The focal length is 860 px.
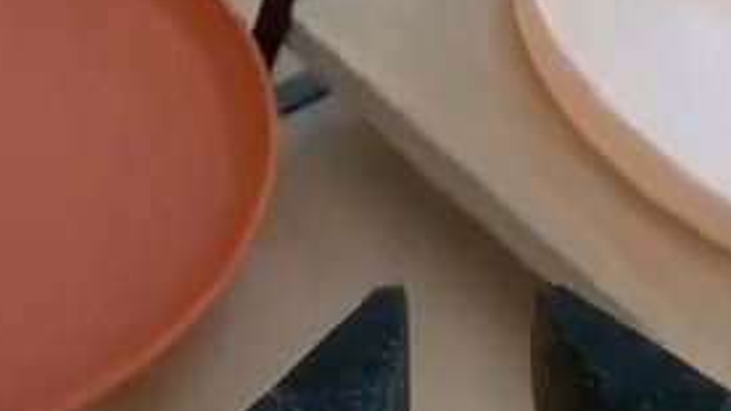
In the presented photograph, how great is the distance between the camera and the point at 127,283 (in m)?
0.206

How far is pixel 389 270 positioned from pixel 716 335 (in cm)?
8.8

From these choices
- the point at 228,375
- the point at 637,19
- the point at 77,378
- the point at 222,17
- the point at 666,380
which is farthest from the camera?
the point at 637,19

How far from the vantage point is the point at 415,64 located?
0.782 feet

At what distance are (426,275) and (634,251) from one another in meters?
0.059

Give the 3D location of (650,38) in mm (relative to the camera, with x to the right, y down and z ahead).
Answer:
(96, -56, 281)

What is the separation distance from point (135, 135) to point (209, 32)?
3.7 cm

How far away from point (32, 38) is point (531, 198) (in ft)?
0.481

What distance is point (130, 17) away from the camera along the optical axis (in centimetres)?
25.2

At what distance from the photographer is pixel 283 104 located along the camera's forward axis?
273 millimetres

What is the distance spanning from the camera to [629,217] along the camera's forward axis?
0.743 ft

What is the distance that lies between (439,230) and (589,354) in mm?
177

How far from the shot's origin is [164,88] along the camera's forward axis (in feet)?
0.793

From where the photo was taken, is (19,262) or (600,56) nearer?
(19,262)

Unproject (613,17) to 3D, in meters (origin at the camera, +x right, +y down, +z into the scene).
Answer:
(0.083, -0.063, 0.280)

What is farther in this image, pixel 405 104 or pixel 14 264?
pixel 405 104

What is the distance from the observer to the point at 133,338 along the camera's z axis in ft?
0.627

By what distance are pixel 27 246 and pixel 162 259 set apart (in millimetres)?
32

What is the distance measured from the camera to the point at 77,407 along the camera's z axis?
0.541 feet

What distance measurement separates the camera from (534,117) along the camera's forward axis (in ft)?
0.791

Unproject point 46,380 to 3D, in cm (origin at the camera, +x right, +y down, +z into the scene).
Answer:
(-6.8, 3.7, 18.6)

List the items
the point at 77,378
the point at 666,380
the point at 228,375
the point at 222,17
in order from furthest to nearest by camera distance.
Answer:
the point at 222,17, the point at 228,375, the point at 77,378, the point at 666,380

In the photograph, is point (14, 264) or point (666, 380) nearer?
point (666, 380)
